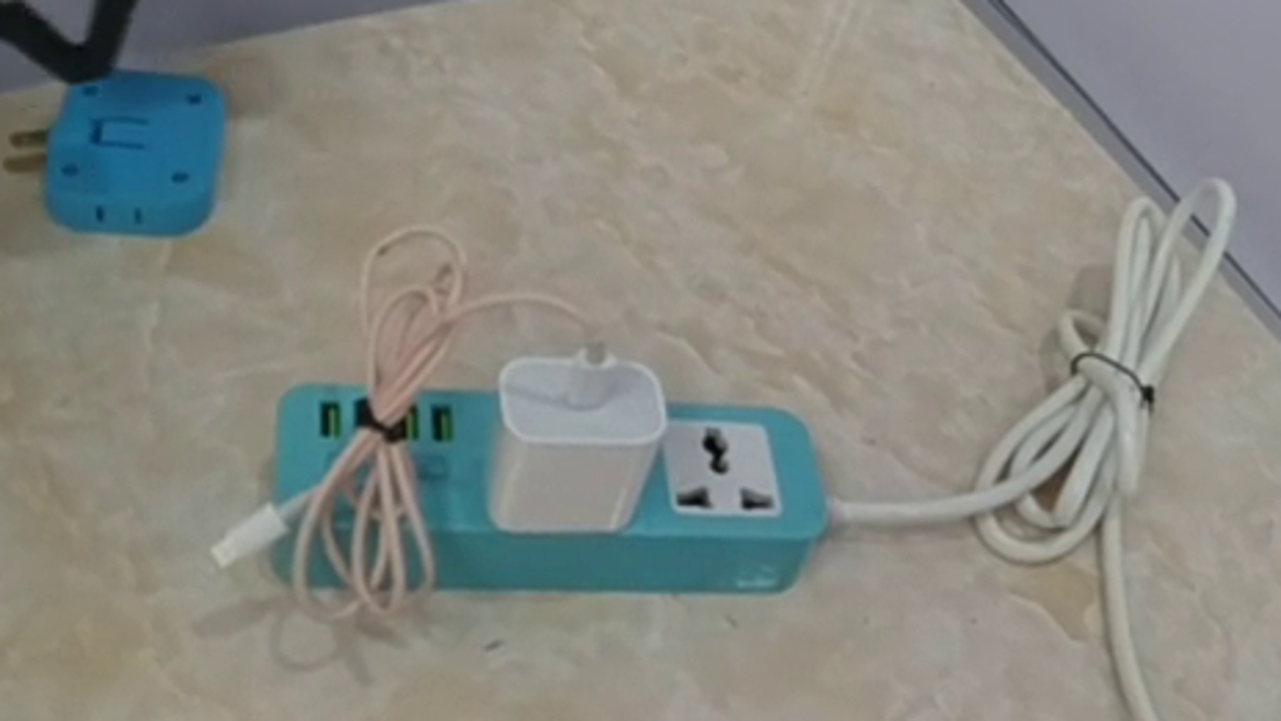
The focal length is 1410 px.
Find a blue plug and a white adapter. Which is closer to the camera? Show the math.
Blue plug: at (133, 147), depth ≈ 43.4 cm
White adapter: at (583, 418), depth ≈ 35.6 cm
Compare the depths: 35.6 < 43.4
Closer: white adapter
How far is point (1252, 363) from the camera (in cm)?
57.0
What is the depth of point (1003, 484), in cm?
46.1
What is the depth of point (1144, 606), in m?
0.48
